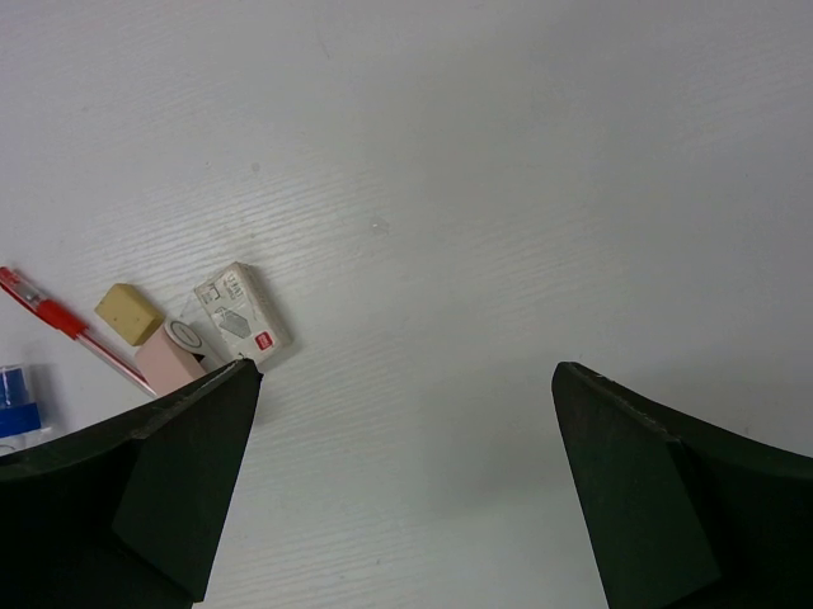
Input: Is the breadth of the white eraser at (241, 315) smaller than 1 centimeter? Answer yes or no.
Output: no
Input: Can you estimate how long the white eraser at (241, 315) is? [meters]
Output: 0.056 meters.
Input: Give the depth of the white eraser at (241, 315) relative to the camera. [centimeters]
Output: Roughly 27.3 centimeters from the viewpoint.
